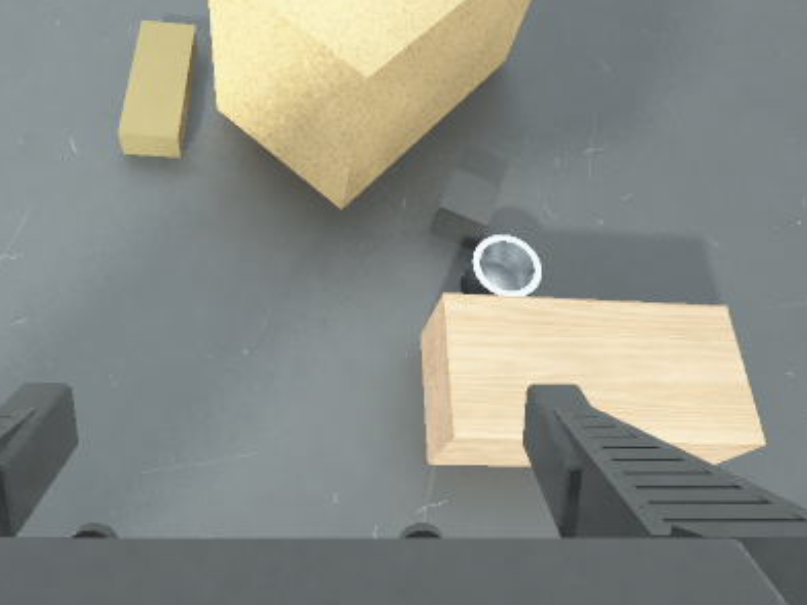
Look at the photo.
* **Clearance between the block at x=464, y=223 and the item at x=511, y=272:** 0.2 inches
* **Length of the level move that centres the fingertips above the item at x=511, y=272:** 5.5 inches
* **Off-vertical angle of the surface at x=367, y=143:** 0°
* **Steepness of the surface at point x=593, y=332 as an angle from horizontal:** 0°
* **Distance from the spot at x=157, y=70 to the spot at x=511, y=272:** 7.7 inches
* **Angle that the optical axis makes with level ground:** 63°
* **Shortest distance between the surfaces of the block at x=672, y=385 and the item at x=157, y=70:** 5.6 inches
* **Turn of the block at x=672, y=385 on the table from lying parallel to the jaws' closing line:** 0°
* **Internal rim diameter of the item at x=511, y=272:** 1.0 inches
